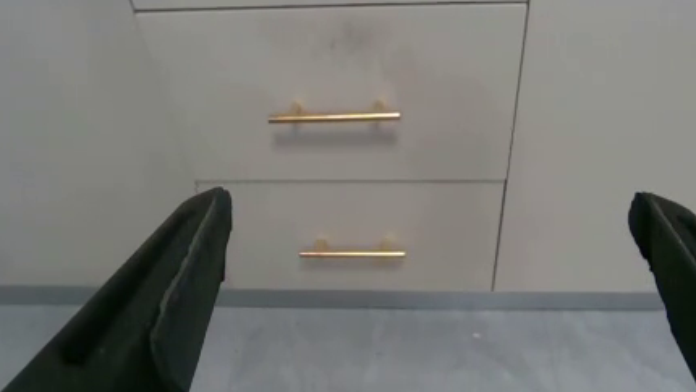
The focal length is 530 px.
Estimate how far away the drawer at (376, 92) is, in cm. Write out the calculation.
Actual size: about 38.2 cm
Edge pixels: (171, 94), (515, 92)
Apparent size = sqrt((515 - 171)^2 + (94 - 92)^2) = 344 px
Distance from the camera = focal length * actual size / apparent size = 530 * 38.2 / 344 = 58.9 cm
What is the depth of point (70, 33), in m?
0.555
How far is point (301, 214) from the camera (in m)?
0.703
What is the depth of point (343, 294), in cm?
87.6
